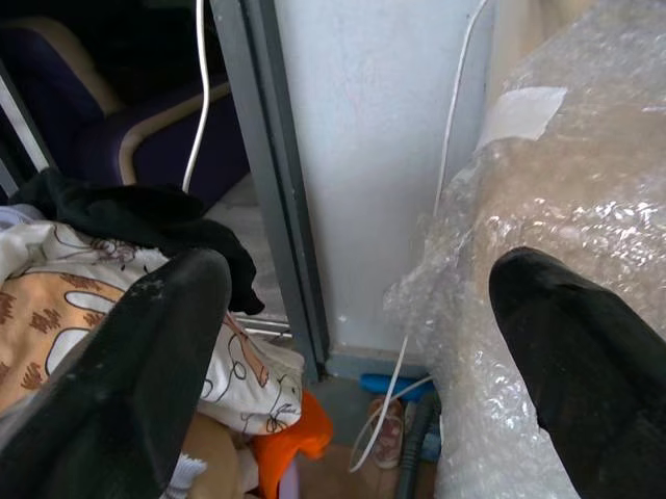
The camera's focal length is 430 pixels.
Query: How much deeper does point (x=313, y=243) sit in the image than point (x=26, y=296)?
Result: Approximately 28 inches
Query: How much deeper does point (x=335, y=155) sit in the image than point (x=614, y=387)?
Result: Approximately 30 inches
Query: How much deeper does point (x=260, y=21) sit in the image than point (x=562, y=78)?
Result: Approximately 18 inches
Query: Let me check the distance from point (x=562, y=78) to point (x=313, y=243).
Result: Approximately 30 inches
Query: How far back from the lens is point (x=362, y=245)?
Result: Approximately 36 inches
